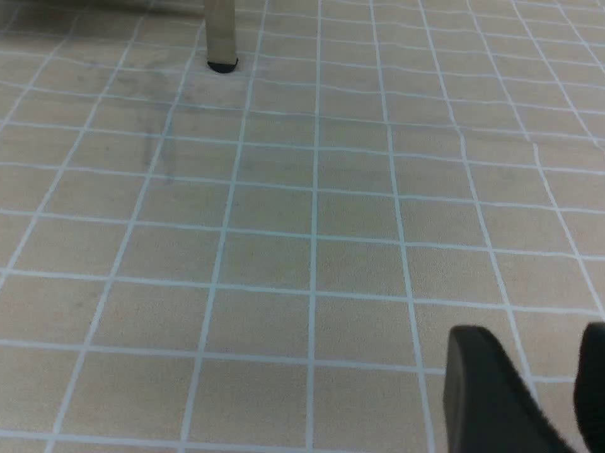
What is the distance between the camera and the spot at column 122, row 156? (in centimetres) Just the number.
34.2

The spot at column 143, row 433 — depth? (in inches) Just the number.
8.7

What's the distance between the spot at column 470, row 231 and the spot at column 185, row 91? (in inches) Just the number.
8.5

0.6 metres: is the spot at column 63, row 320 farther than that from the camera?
no

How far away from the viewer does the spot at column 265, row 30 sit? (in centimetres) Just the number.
48.3

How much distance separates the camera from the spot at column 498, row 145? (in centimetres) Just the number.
39.2

